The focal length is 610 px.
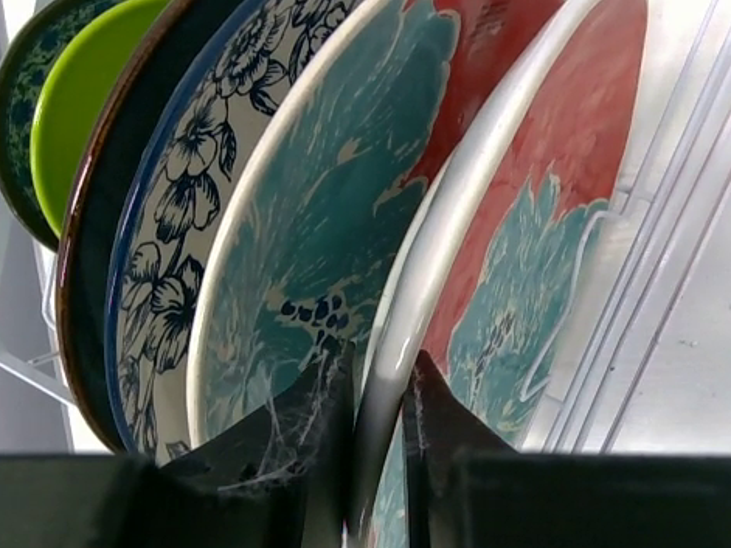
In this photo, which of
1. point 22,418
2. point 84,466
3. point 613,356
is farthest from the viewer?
point 22,418

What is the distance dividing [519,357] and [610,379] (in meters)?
0.08

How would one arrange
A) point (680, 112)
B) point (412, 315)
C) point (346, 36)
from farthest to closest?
point (680, 112) > point (346, 36) > point (412, 315)

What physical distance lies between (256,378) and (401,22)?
102 millimetres

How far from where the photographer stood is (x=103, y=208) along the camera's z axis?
0.15 m

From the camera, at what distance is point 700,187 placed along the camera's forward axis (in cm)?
28.6

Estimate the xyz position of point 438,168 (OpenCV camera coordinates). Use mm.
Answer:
(26, -37, 212)

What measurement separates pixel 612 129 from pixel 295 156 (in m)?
0.15

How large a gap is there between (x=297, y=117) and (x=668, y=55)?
234 mm

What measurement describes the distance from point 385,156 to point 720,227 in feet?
0.63

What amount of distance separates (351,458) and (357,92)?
3.54 inches

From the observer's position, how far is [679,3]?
0.929 ft

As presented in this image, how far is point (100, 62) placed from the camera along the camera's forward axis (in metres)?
0.26

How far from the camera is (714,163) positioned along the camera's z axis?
0.929ft

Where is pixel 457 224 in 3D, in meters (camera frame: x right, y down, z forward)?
(0.018, -0.010, 0.118)

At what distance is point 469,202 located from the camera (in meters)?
0.12

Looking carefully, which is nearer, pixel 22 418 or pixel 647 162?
pixel 647 162

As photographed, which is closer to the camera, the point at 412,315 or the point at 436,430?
the point at 436,430

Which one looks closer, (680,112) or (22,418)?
(680,112)

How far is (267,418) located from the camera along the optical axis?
9.7 cm

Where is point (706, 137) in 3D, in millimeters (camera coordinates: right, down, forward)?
(164, -66, 283)

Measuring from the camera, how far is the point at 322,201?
0.17 meters

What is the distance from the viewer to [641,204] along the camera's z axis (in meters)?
0.30
